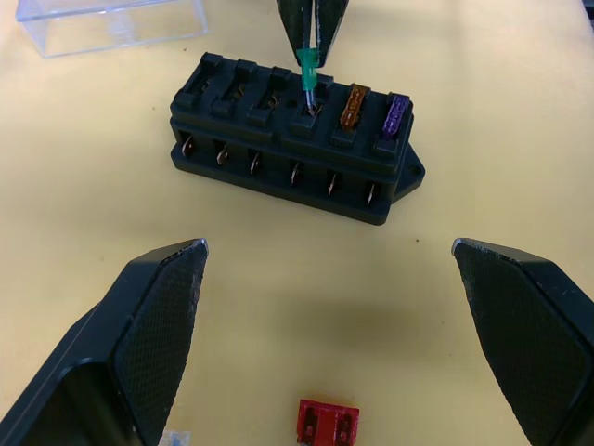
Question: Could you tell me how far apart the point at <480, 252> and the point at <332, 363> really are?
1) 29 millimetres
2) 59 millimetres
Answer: 2

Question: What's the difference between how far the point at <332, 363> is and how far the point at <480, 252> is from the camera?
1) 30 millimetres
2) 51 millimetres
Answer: 1

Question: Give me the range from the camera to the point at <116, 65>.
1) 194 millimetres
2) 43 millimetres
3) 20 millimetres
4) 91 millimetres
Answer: 1

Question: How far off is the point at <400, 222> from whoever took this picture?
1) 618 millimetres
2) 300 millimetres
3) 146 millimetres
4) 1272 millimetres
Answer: 3

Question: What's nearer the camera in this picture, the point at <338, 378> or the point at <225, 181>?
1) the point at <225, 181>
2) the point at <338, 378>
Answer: 2

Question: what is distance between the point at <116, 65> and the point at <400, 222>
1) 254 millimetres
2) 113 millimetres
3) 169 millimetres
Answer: 3

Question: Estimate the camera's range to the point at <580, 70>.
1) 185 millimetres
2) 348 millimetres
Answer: 1

